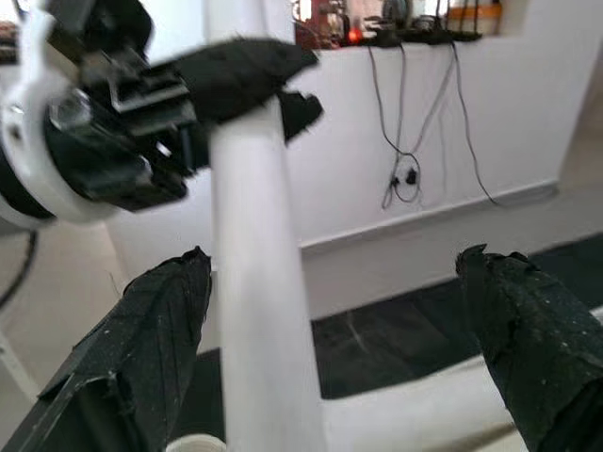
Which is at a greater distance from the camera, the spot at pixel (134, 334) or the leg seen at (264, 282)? The leg seen at (264, 282).
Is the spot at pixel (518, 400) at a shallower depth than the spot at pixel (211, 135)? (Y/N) Y.
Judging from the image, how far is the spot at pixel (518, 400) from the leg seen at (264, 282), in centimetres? 8.8 cm.
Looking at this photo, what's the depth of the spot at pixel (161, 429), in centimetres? 7.3 cm.
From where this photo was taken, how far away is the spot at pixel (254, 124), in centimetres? 15.4 cm.
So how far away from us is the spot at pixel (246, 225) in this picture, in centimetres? 14.6 cm.
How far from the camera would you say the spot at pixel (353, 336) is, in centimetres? 33.1 cm.
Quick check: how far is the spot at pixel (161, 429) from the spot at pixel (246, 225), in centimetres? 8.3 cm.
